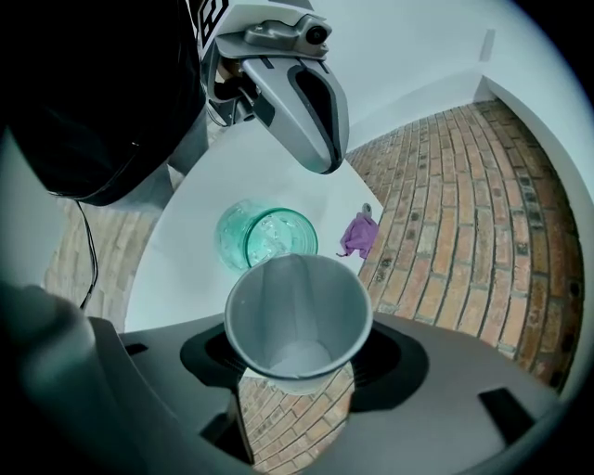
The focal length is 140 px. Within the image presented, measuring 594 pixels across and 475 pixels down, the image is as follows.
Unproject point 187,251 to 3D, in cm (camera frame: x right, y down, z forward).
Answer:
(-25.3, 2.4, 26.4)

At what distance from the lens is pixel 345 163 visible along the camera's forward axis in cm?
45.2

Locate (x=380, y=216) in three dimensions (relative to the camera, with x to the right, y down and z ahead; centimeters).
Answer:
(35.8, -10.8, 55.6)

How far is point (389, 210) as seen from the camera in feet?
1.76

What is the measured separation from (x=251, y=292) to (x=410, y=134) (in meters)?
1.18

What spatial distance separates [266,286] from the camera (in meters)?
0.10

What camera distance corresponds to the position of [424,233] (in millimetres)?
370

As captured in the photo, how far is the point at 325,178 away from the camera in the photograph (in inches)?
16.31

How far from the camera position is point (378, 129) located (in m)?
0.89

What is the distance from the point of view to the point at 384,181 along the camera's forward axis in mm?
642

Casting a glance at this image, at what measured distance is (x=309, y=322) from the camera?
0.10 m

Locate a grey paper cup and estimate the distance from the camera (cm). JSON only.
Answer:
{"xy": [297, 315], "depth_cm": 9.9}

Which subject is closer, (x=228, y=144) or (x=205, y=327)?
(x=205, y=327)

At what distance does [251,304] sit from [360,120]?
1491mm

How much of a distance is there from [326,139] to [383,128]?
1317 millimetres

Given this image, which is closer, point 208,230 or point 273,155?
point 208,230

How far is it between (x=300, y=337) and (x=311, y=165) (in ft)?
0.43

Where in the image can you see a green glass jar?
[267,236]
